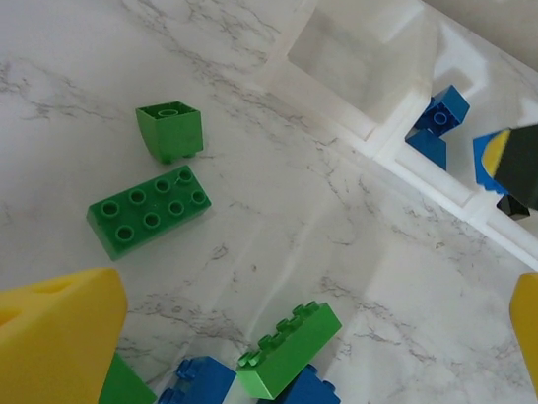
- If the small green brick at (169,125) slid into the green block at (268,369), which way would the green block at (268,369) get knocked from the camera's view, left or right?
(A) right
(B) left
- A
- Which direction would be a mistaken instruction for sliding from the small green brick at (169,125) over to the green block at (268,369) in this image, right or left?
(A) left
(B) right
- A
